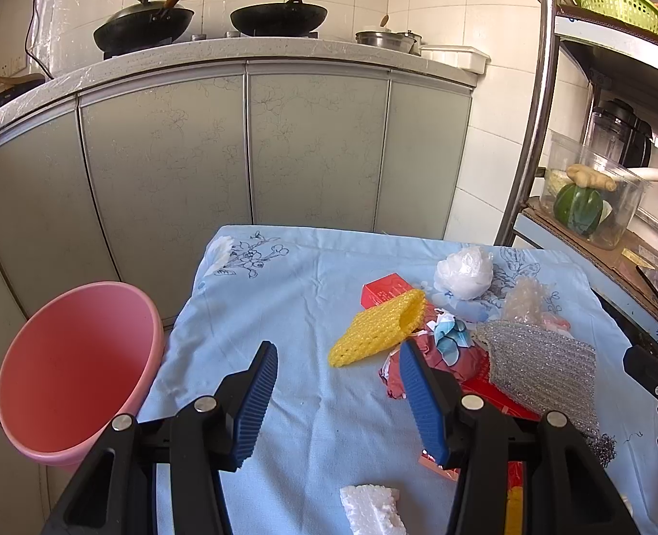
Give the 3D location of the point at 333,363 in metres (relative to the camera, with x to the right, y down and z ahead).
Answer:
(0.004, 0.077, 0.229)

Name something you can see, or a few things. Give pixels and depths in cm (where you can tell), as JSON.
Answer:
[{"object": "silver scouring cloth", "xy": [540, 370], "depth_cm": 16.1}, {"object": "light blue cloth", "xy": [294, 302], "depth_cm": 28.9}, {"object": "pink bin", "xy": [73, 370]}, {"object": "yellow foam net", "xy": [381, 326]}]

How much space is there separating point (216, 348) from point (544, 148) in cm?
61.1

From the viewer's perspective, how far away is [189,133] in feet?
1.867

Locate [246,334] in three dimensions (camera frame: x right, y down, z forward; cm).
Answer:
(-7.4, 5.9, 25.2)

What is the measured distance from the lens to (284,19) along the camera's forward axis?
2.094 ft

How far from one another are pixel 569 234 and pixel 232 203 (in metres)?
0.739

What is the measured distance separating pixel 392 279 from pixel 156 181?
588mm

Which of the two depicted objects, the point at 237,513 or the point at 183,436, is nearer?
the point at 183,436

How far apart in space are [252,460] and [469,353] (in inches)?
6.21

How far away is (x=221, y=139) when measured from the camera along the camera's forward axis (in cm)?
61.2

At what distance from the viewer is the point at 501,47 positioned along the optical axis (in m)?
0.657

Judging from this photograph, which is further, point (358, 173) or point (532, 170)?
point (358, 173)

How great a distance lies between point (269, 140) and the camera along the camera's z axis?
26.32 inches

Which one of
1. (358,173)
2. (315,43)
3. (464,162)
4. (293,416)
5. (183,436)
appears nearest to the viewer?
(183,436)

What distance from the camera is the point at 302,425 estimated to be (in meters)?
0.188

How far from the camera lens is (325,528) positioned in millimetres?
125

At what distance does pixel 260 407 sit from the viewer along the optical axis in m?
0.090
